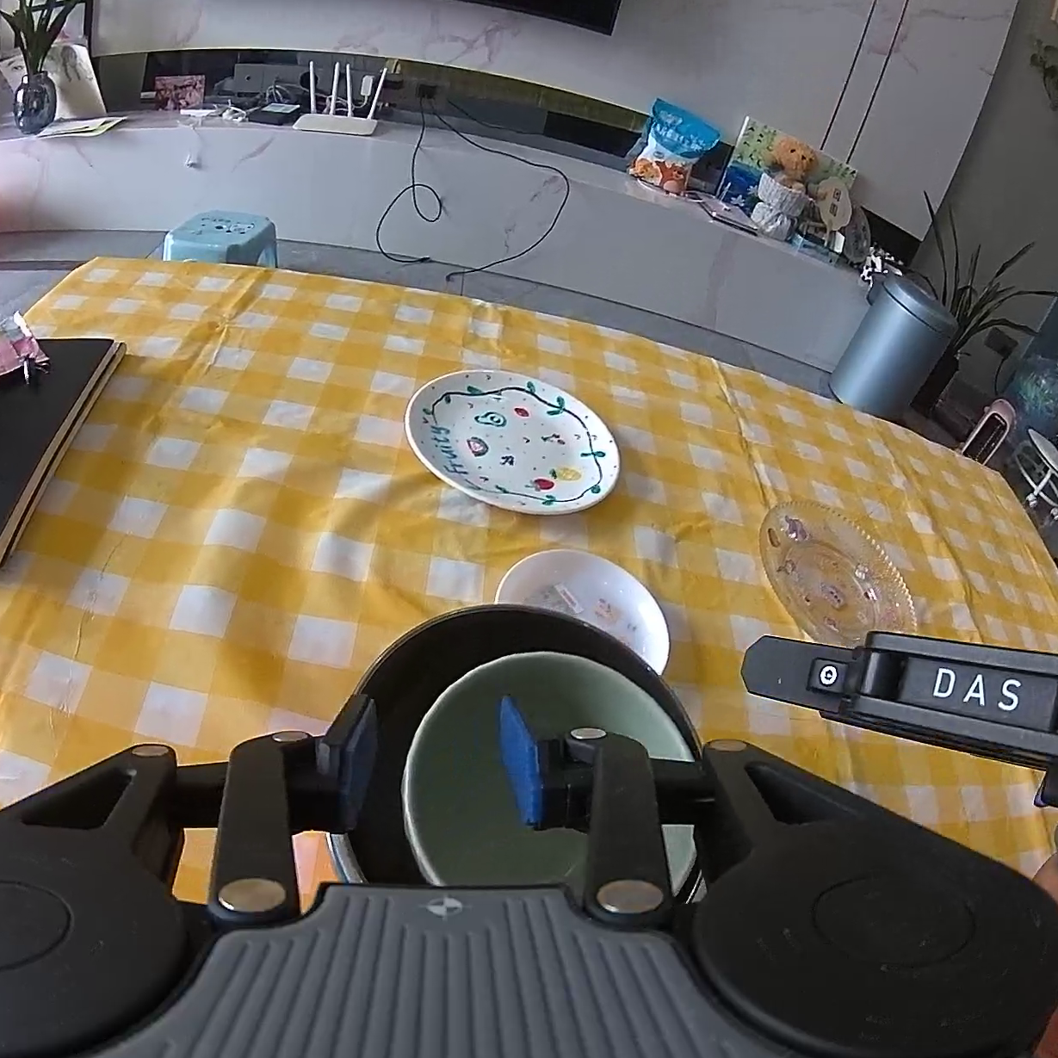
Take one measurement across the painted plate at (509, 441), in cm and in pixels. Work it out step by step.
True span ~ 14.6 cm
Edge pixels: (408, 407), (617, 477)
Span in pixels = sqrt((617 - 408)**2 + (477 - 407)**2) = 220 px
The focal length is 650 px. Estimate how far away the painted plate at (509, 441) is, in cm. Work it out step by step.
Depth = focal length * true span / span in pixels = 650 * 14.6 / 220 = 43.1 cm
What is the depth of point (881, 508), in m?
0.49
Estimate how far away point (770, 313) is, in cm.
149.0
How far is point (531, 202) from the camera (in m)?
1.35
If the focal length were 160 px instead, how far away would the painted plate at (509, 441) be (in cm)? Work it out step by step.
Depth = focal length * true span / span in pixels = 160 * 14.6 / 220 = 10.6 cm
